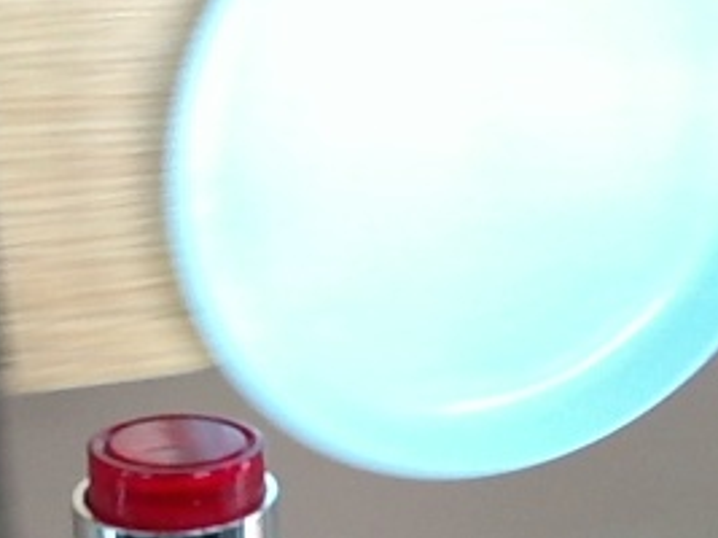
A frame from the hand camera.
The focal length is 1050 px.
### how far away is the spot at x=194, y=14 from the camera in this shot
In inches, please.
Roughly 10.1 in from the viewpoint.

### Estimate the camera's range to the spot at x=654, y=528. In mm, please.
606 mm.

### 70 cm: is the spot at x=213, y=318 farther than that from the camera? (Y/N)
N.

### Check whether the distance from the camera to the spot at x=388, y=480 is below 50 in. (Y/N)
Y.

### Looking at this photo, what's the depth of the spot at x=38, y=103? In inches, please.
Depth: 9.9 in.

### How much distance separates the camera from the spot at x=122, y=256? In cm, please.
Close to 27.4 cm.

